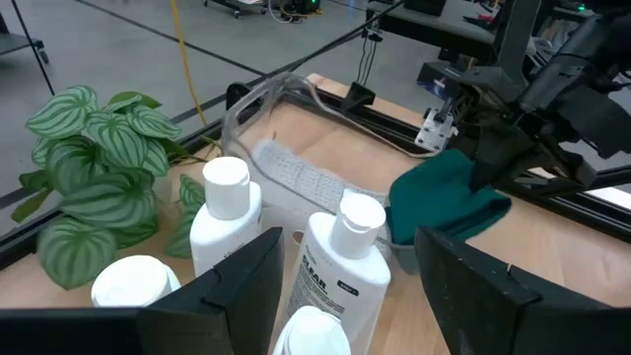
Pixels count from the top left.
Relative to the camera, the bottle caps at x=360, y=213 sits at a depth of 17.8 centimeters.
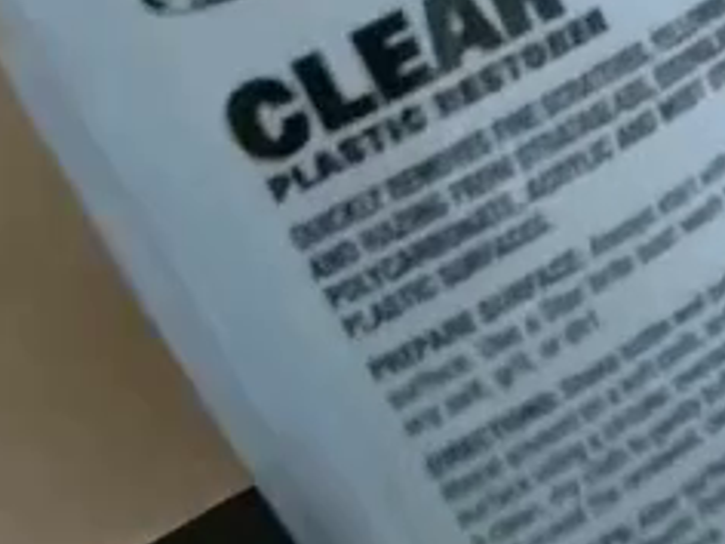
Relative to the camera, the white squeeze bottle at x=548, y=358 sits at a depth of 7.9 centimeters.
